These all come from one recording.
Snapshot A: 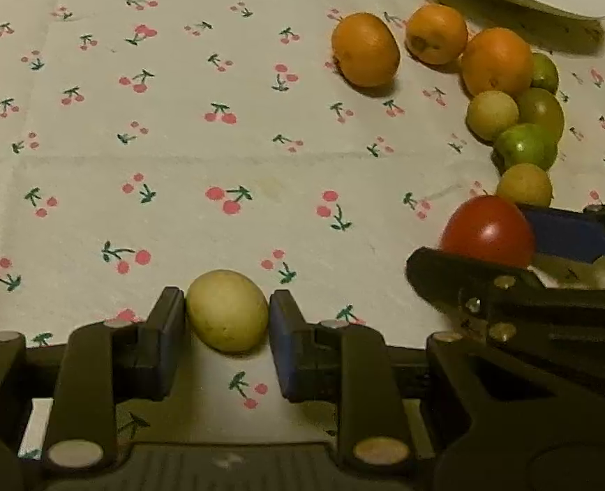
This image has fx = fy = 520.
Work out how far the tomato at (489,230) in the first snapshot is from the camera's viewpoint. That's 18.4 centimeters.
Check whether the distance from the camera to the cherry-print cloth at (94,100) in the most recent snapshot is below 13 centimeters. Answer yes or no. No
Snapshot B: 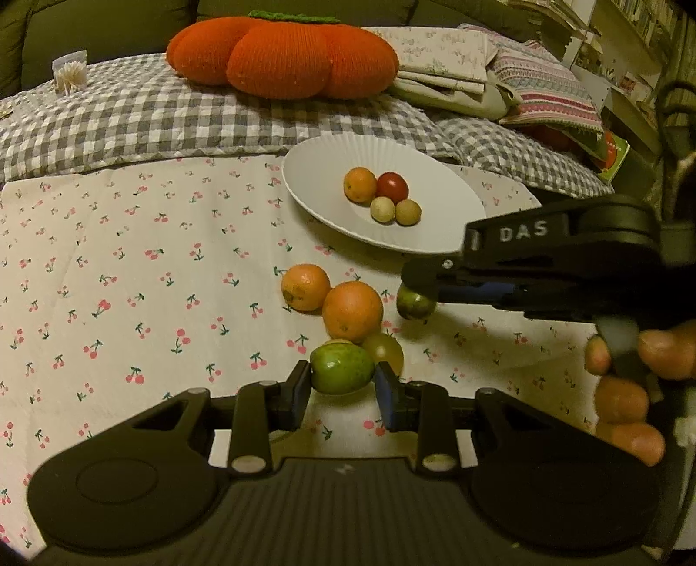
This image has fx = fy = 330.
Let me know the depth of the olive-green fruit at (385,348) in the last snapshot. It's 20.2 centimeters away.
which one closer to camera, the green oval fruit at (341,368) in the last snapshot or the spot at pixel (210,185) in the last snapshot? That would be the green oval fruit at (341,368) in the last snapshot.
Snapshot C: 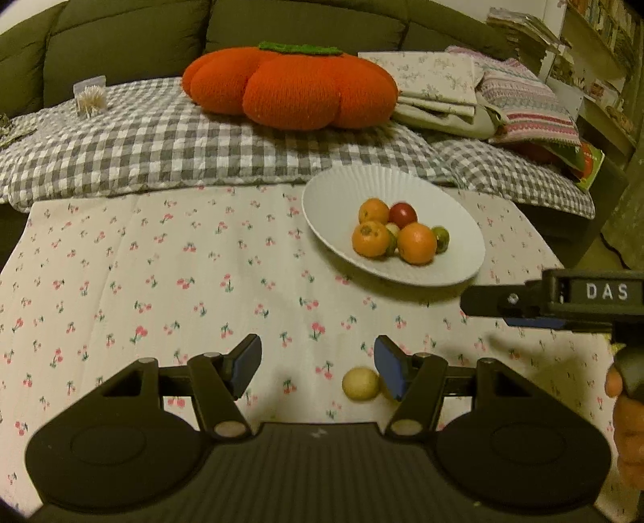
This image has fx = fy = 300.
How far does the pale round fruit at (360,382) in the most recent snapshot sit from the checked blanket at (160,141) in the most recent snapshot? Around 37.6 centimeters, point to point.
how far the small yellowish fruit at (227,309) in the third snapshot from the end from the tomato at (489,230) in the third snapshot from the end approx 9.9 centimeters
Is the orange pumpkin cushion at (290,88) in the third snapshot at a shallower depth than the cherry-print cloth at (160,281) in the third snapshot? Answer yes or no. No
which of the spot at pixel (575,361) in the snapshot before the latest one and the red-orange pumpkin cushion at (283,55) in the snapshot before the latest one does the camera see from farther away Probably the red-orange pumpkin cushion at (283,55) in the snapshot before the latest one.
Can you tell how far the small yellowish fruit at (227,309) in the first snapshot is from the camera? It's about 15.4 centimeters away.
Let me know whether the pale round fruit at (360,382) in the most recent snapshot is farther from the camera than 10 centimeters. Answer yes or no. Yes
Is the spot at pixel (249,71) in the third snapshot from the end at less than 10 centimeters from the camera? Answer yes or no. No
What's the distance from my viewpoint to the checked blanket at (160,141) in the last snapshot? Approximately 33.8 centimeters.
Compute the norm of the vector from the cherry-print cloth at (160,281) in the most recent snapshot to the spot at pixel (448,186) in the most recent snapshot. About 41.8 centimeters apart.
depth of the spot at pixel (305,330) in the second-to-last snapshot Depth: 22.5 centimeters.
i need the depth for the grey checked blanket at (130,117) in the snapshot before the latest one Roughly 29.3 centimeters.
